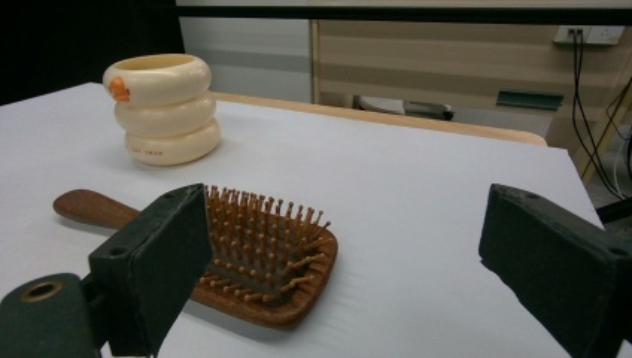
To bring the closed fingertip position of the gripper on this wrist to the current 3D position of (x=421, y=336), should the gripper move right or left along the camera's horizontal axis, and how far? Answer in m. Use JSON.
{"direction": "right", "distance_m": 0.049}

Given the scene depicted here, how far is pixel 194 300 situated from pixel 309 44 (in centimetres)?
142.8

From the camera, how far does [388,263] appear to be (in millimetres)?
220

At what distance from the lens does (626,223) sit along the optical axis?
106.8 cm

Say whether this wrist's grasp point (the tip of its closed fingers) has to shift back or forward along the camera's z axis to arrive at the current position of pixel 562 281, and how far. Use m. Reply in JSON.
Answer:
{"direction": "back", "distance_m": 0.042}

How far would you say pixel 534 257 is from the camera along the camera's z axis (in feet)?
0.26

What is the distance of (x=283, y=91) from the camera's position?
1617 mm

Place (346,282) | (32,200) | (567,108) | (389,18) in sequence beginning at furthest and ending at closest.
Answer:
(567,108)
(389,18)
(32,200)
(346,282)

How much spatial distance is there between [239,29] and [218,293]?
159.2 cm

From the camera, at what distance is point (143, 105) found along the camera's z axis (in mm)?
304

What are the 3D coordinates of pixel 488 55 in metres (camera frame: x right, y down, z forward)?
(0.660, -0.468, 1.227)

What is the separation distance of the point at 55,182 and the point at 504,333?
39.9cm

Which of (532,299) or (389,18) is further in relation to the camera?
(389,18)

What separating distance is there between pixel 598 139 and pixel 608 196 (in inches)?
12.05

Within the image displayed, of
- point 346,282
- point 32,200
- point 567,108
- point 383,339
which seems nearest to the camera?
point 383,339

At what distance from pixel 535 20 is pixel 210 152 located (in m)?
0.97

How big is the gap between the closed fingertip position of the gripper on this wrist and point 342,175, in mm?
209

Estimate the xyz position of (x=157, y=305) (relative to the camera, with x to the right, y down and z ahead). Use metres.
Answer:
(-0.032, 0.026, 0.066)

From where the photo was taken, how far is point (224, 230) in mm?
214

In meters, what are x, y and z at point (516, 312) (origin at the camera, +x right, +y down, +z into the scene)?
(0.116, 0.077, 0.185)

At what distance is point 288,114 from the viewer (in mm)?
474

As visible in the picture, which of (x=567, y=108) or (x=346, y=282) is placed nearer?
(x=346, y=282)

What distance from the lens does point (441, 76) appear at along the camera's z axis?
4.366 feet

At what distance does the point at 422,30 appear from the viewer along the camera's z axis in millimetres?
1266

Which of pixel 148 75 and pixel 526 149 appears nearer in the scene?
pixel 148 75

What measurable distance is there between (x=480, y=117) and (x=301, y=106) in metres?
1.13

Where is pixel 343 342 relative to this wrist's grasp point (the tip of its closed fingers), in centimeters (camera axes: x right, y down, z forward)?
(0.6, 8.1, 6.0)
